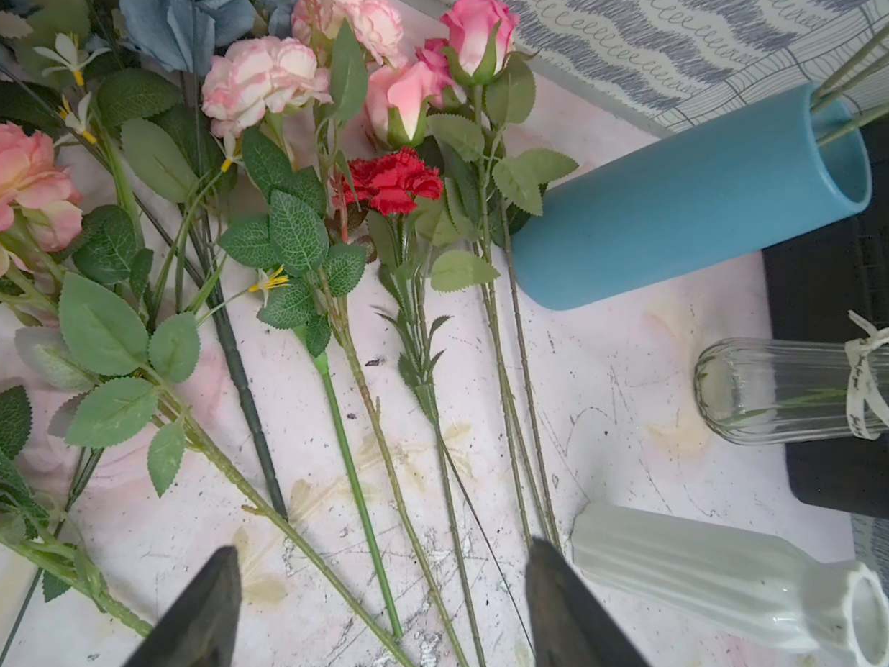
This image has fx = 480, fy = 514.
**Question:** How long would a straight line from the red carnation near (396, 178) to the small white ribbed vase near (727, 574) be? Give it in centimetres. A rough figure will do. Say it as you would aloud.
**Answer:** thirty-one centimetres

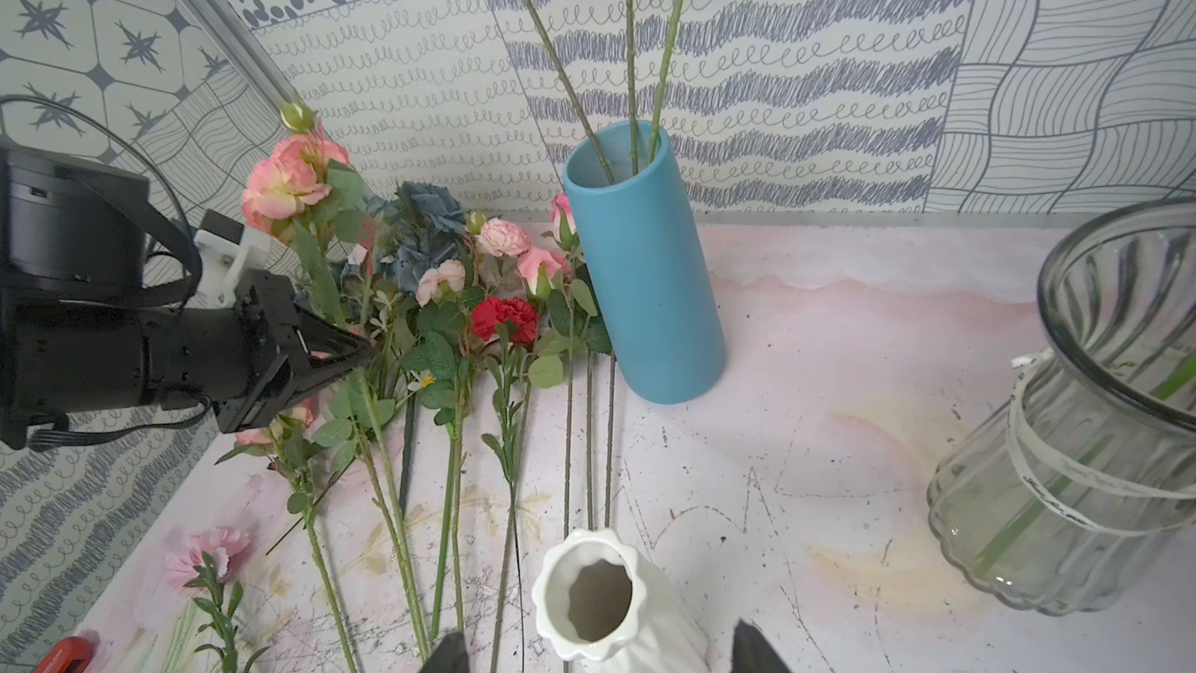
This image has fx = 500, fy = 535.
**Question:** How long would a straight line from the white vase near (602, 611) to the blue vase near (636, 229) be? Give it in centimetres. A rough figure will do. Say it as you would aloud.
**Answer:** twenty-one centimetres

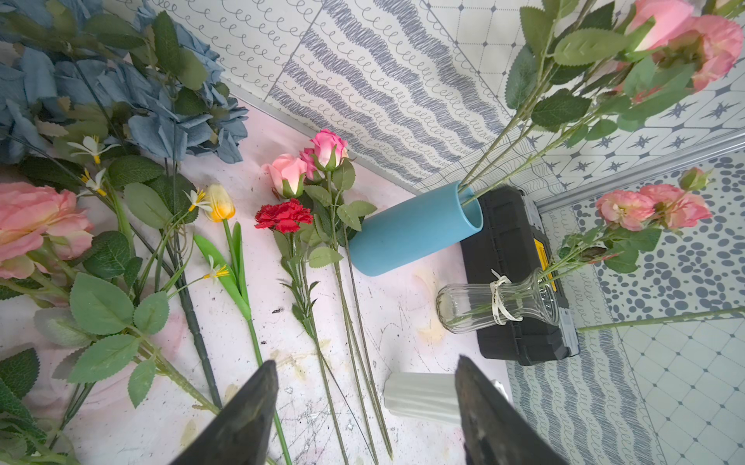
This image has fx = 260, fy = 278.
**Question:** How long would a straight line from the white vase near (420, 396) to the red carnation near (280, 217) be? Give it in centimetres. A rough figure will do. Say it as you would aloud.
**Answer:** thirty-one centimetres

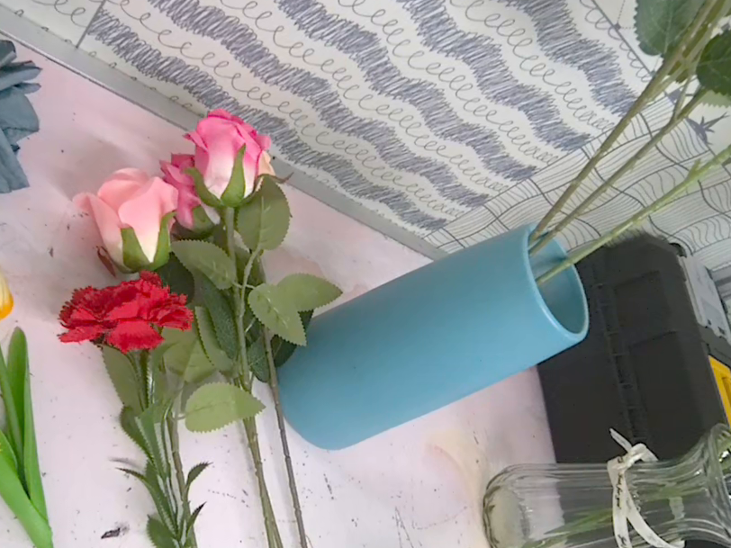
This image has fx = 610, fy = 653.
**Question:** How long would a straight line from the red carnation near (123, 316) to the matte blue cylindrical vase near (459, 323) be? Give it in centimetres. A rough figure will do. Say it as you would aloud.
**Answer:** nineteen centimetres

